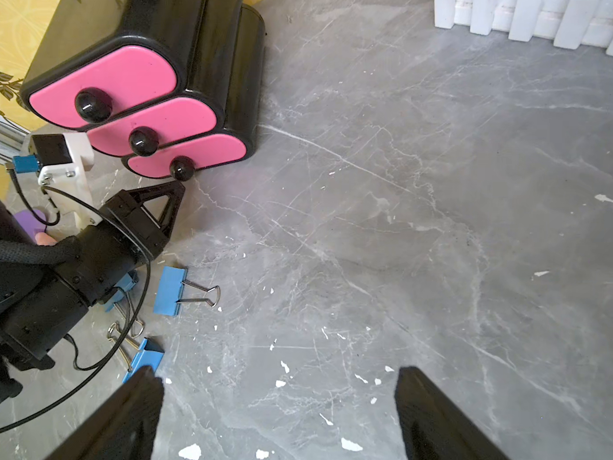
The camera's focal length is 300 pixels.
[request] Looking at the wrist camera feed, what's the up/down separation between the round black knob located at [94, 103] and the gripper's pointing line (cm)? Number only. Positive means down.
[reply] -4.7
[request] how much do we shift the wrist sideways to center the fingers on the round black knob located at [94, 103]
Give it in cm. Number only. Use signs: + is right.
[reply] -16.9
[request] Tell me the along-axis distance from the gripper's tips to the round black knob located at [94, 103]. Give it in cm. Number only.
[reply] 22.6
